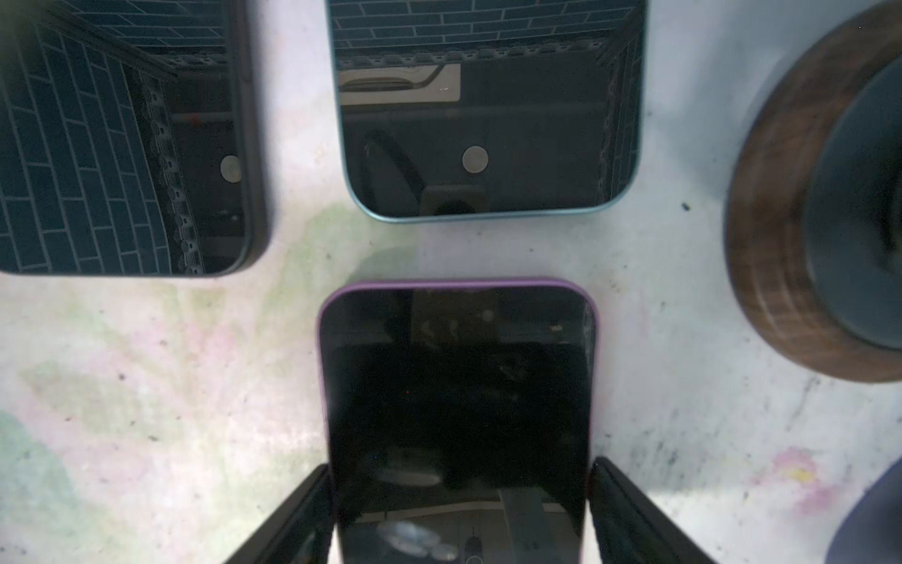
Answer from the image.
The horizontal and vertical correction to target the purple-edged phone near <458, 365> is 0 cm right and 4 cm up.
